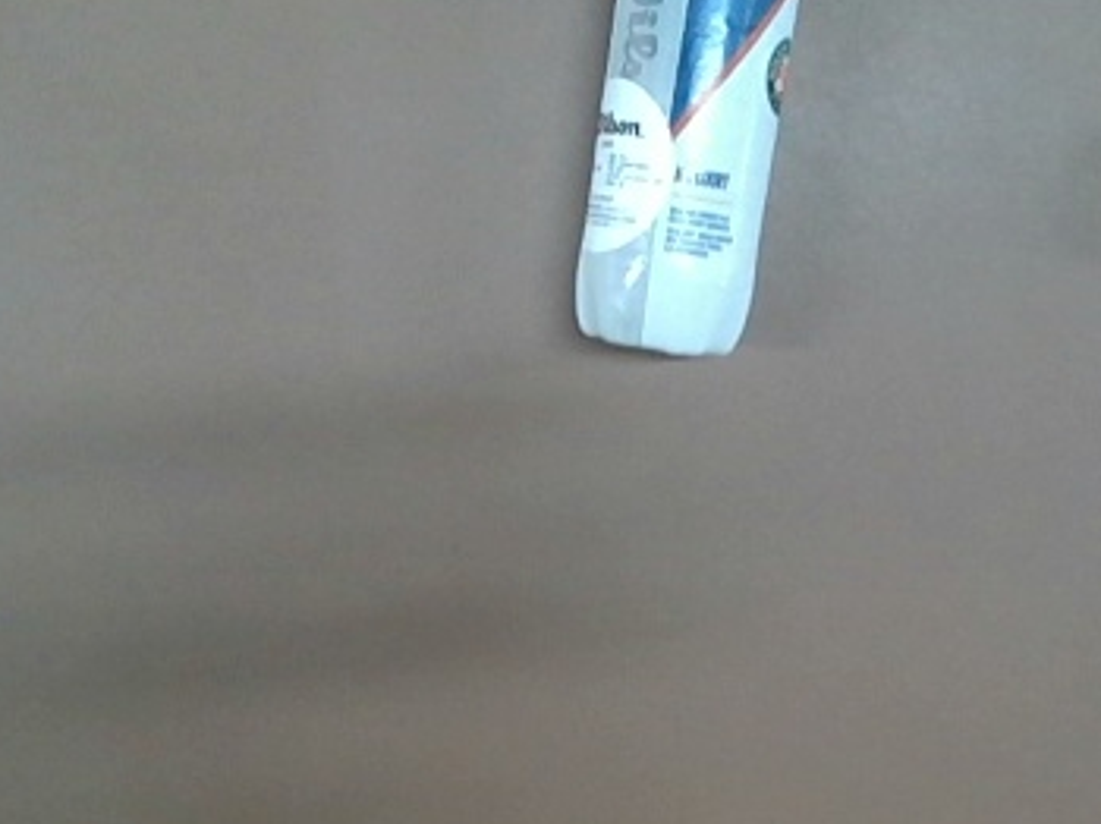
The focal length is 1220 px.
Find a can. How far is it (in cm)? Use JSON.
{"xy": [696, 67], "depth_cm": 47.3}
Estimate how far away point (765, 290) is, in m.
0.56
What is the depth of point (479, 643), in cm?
60.0
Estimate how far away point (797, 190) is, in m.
0.55
